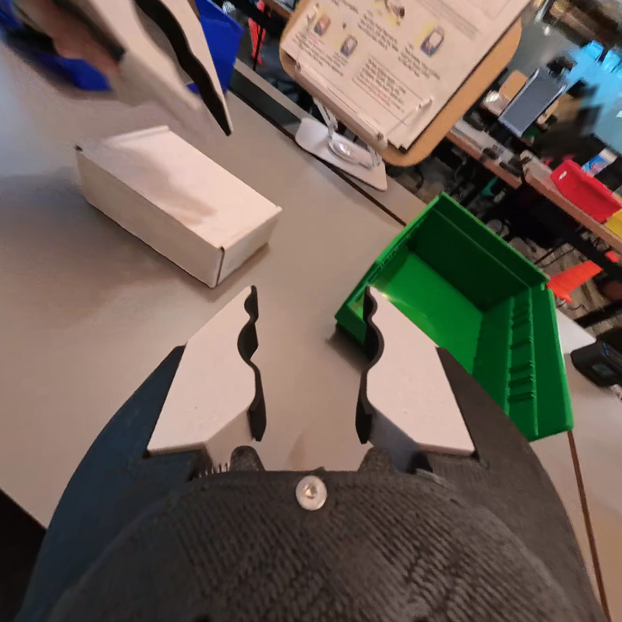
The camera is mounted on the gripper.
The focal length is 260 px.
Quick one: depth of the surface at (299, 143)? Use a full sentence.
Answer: The camera is separated from the surface at (299, 143) by 53.2 centimetres.
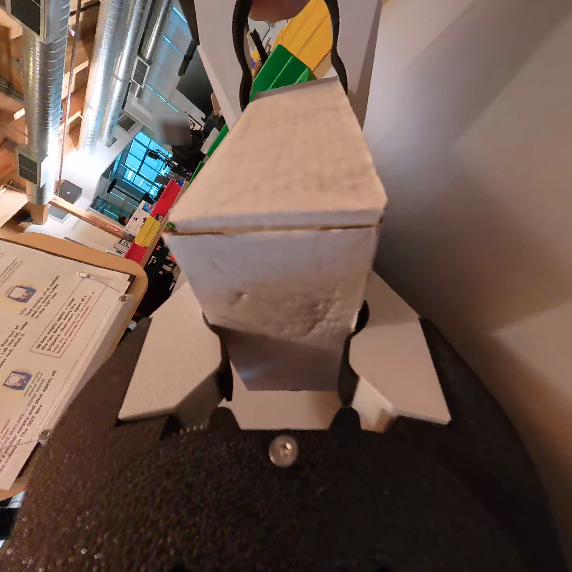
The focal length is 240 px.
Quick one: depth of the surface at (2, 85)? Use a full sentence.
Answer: The camera is separated from the surface at (2, 85) by 366.8 centimetres.
